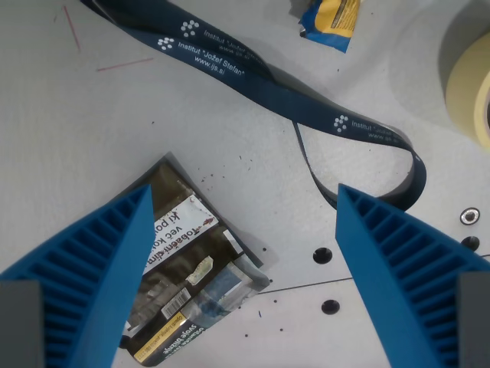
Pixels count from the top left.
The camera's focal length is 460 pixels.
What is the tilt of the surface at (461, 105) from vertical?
1°
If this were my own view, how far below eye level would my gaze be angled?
65°
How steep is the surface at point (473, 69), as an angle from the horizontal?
89°
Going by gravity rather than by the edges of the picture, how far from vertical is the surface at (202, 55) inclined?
81°
